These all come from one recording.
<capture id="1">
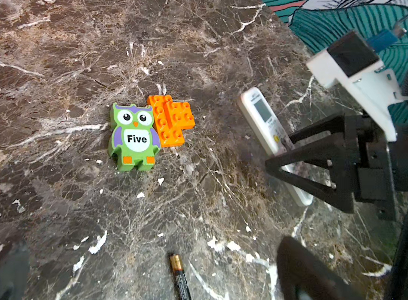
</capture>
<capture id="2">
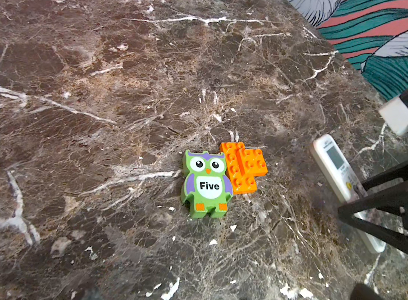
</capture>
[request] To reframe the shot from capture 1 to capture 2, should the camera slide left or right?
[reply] left
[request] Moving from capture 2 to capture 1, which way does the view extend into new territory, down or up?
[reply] down
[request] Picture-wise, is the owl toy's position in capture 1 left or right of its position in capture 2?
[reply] left
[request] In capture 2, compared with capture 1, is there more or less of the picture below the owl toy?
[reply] less
